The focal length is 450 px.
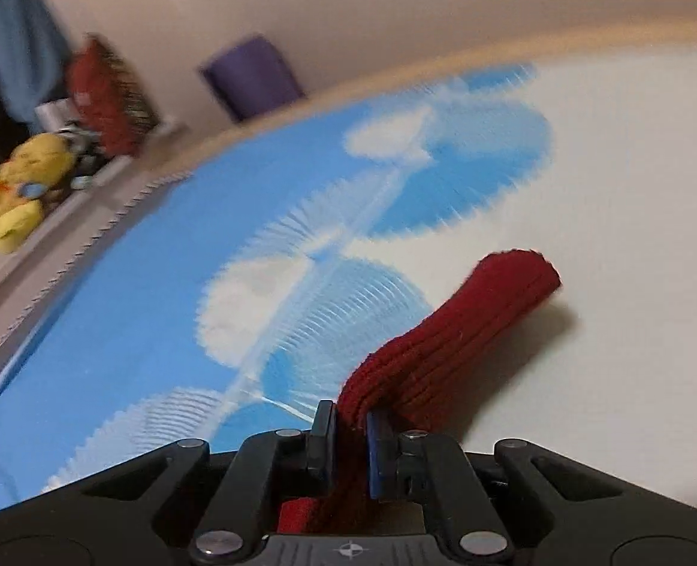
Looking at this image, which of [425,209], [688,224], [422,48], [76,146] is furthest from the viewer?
[76,146]

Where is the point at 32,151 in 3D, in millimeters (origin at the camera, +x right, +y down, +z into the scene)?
(-897, -389, 1003)

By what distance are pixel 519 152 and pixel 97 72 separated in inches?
47.31

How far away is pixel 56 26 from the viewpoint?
1385 millimetres

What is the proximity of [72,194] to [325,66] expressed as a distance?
77.2cm

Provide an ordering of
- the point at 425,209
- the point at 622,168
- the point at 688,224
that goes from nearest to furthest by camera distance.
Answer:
the point at 688,224, the point at 622,168, the point at 425,209

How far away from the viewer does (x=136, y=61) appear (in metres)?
1.116

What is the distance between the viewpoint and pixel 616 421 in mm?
159

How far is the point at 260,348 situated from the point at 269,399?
5.7 centimetres

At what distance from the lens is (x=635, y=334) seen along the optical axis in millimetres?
186

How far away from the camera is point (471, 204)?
0.343 meters

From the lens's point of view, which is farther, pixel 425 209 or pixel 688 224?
pixel 425 209

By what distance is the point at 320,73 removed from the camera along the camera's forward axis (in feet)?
3.629

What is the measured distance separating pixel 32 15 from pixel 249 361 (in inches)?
77.66

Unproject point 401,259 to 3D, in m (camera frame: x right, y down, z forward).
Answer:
(0.039, -0.018, 0.328)

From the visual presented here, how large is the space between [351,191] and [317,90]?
0.804 m

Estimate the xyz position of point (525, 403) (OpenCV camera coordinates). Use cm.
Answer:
(8.2, 5.5, 19.1)

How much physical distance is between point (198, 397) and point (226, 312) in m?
0.099

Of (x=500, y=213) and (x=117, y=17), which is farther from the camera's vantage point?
(x=117, y=17)

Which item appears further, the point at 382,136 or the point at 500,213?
the point at 382,136

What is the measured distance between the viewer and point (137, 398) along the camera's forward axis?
1.157 ft

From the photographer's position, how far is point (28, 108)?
4.328 feet

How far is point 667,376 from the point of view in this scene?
160mm
